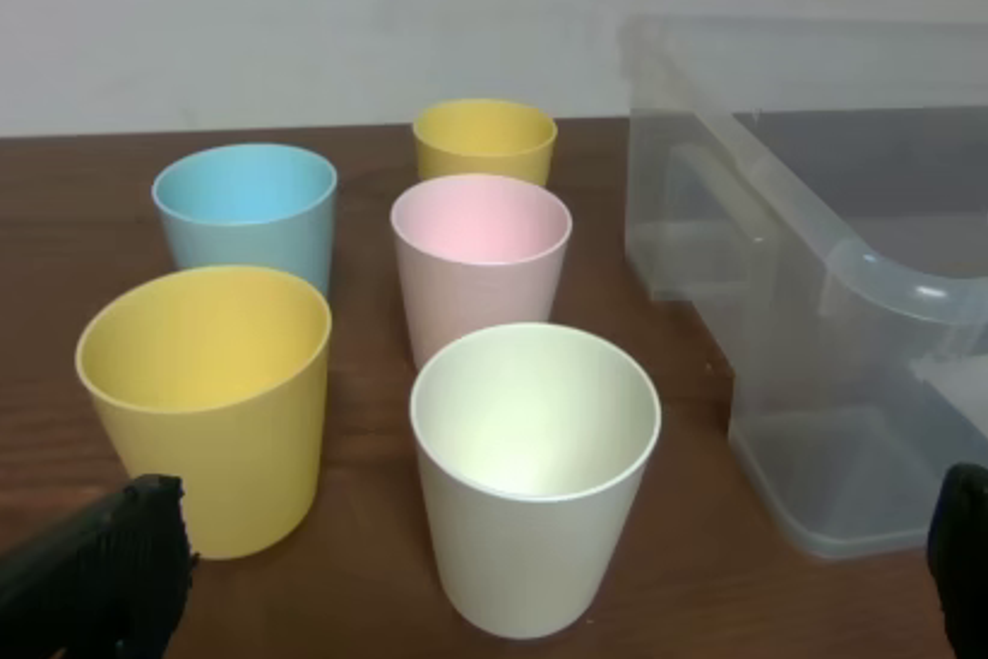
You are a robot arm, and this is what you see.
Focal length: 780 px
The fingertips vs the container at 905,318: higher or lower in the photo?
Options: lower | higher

lower

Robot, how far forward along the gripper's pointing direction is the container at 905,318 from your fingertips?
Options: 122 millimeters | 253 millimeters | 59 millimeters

122 millimeters

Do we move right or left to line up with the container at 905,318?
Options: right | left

right

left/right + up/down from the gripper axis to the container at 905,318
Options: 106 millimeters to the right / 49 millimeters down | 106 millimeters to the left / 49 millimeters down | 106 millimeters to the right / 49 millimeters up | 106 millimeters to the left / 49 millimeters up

106 millimeters to the right / 49 millimeters down

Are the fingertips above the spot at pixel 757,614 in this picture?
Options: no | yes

yes

